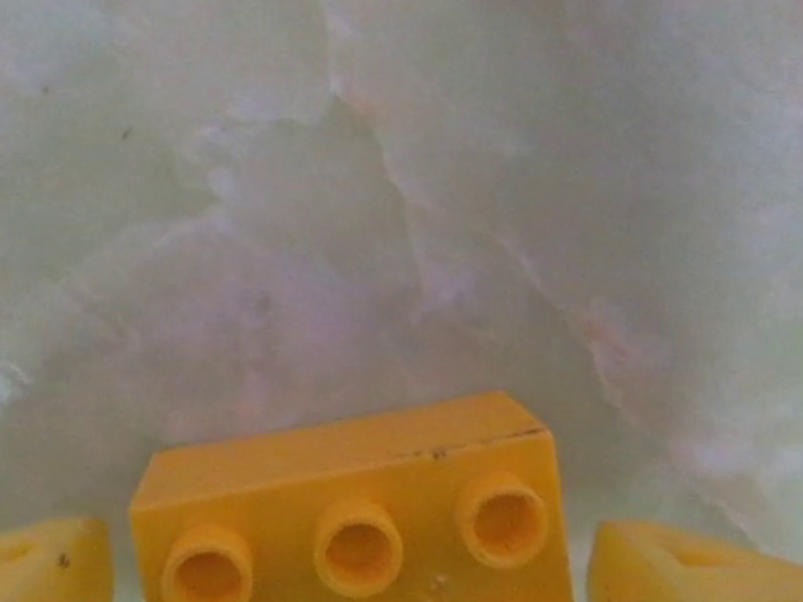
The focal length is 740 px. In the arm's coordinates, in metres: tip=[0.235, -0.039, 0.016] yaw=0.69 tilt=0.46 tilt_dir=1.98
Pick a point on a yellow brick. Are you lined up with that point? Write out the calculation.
Yellow brick: at (322, 597)
Where the gripper would land: (349, 509)
Offset right in the picture ≈ -0.005 m
Offset up in the picture ≈ -0.005 m
Picture right, in the arm's axes = (cos(yaw), sin(yaw)) = (cos(0.69), sin(0.69)) = (0.771, 0.637)
Picture up, in the arm's axes = (-sin(yaw), cos(yaw)) = (-0.637, 0.771)
Move = offset right × picture right + offset up × picture up = -0.005 × (0.771, 0.637) + (-0.005) × (-0.637, 0.771) = (-0.001, -0.007) m
Target = tip + move = (0.235, -0.039) + (-0.001, -0.007) = (0.234, -0.046) m
Distance to move = √((-0.001)² + (-0.007)²) = 0.007 m
Lined up (within 0.02 m)? 0.007 < 0.02, so yes
